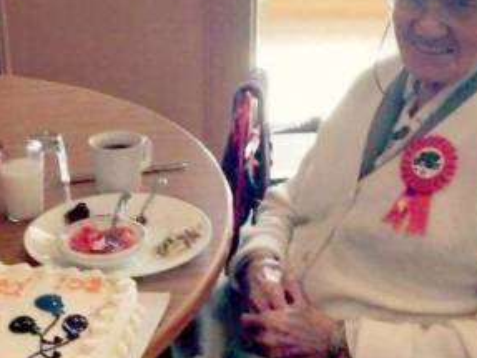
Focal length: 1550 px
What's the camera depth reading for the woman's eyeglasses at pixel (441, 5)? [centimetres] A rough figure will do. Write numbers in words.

one hundred seventy-two centimetres

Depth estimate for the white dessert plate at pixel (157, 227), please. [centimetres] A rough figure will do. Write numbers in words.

one hundred seventy-two centimetres

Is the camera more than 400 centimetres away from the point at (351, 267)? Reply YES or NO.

NO

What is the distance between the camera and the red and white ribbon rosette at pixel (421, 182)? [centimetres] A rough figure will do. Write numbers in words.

one hundred seventy-three centimetres

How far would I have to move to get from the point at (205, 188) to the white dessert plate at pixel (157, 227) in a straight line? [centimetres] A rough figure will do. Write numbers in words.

thirteen centimetres

